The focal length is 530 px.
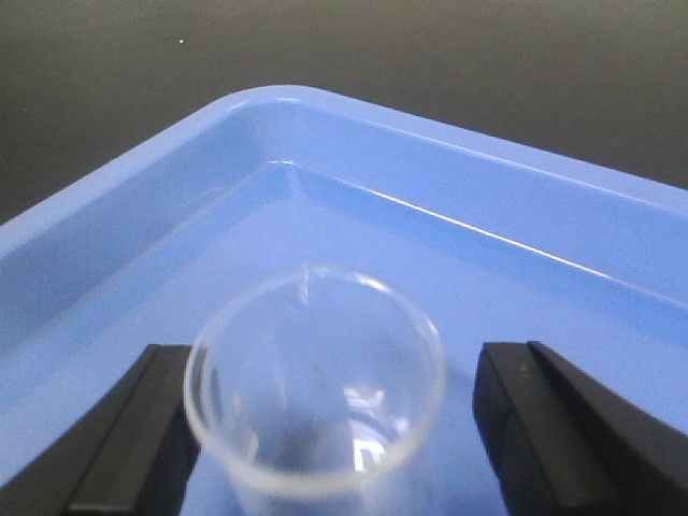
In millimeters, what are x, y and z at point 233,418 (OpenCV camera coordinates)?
(-33, 54, 163)

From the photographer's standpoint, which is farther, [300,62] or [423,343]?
[300,62]

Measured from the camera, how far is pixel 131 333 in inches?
7.91

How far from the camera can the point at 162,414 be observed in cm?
8.6

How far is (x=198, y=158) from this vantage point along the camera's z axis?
9.07 inches

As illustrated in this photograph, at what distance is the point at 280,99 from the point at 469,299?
0.121 m

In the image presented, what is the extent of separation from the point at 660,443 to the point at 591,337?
0.420ft

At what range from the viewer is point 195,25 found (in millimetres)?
410

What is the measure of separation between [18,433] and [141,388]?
0.115 meters

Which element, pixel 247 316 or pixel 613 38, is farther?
pixel 613 38

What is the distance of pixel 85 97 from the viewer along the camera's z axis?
327mm

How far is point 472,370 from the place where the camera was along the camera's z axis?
0.188 meters

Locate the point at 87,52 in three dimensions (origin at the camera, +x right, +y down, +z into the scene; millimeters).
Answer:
(-181, -133, 381)

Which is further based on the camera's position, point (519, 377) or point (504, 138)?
point (504, 138)

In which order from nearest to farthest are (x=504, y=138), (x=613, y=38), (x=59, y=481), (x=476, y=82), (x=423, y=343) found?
(x=59, y=481) < (x=423, y=343) < (x=504, y=138) < (x=476, y=82) < (x=613, y=38)

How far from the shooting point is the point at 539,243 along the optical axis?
0.212 metres

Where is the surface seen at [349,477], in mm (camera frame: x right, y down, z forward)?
(2, 69, 156)

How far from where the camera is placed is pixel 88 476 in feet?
0.234

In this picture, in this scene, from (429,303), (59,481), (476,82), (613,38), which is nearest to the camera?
(59,481)

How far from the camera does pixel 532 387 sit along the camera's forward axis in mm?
94

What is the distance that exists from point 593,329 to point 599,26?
29.2 centimetres

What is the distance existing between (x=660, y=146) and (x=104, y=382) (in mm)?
284

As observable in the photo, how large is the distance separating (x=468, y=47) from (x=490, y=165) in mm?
198
